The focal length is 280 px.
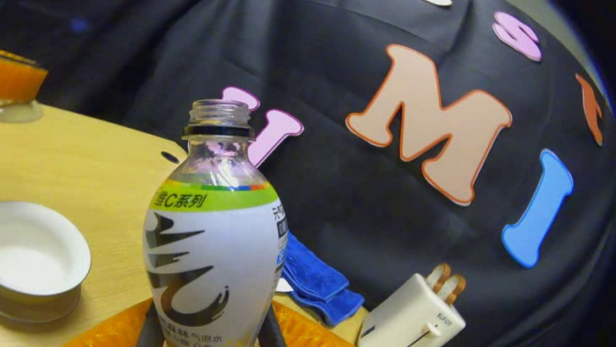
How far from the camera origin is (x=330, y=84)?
0.711 metres

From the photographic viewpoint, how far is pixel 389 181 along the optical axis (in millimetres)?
638

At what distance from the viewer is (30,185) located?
193 mm

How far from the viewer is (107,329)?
2.81 inches

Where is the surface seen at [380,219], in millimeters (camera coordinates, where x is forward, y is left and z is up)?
(638, -183, -120)

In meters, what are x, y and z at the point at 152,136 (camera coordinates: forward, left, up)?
(0.782, 0.504, 0.150)

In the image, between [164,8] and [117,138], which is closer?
[117,138]

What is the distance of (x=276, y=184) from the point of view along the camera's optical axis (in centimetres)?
73.9

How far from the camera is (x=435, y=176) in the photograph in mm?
601

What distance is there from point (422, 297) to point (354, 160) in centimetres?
40.0

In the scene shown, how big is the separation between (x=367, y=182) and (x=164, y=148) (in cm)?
59.9

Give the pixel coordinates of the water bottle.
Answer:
(213, 275)

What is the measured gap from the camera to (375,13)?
2.237 feet

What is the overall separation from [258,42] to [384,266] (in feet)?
2.751

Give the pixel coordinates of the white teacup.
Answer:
(27,255)

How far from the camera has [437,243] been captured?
59.1 cm

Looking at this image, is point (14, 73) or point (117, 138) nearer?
point (14, 73)

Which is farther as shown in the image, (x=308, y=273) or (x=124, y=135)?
(x=124, y=135)
